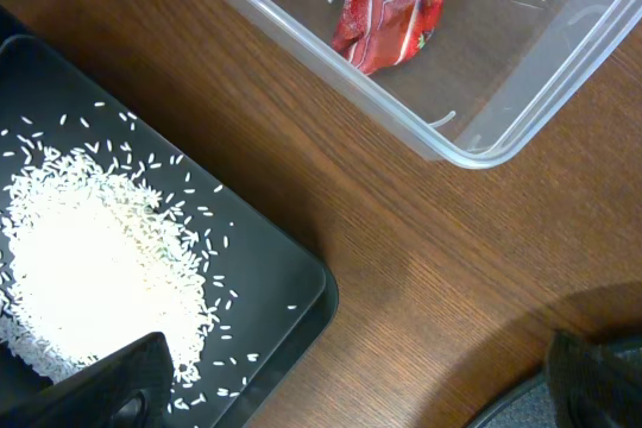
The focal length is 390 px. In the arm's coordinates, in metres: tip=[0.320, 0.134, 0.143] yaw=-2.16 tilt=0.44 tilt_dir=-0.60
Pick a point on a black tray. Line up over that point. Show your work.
Black tray: pixel (33, 87)
Where the gripper would land: (359, 263)
Error right in the image: about -0.202 m
Error up in the image: about 0.108 m
Image right, in the arm's axes = (cos(yaw), sin(yaw)) = (cos(-2.16), sin(-2.16)) = (-0.556, -0.831)
Image up, in the arm's axes = (-sin(yaw), cos(yaw)) = (0.831, -0.556)
Move = error right * image right + error up * image up = -0.202 * (-0.556, -0.831) + 0.108 * (0.831, -0.556) = (0.202, 0.108) m
Target = tip + move = (0.320, 0.134) + (0.202, 0.108) = (0.522, 0.242) m
Length of the move = sqrt(0.202^2 + 0.108^2) = 0.229 m
Lined up before moving (within 0.02 m)? 0.229 >= 0.02, so no
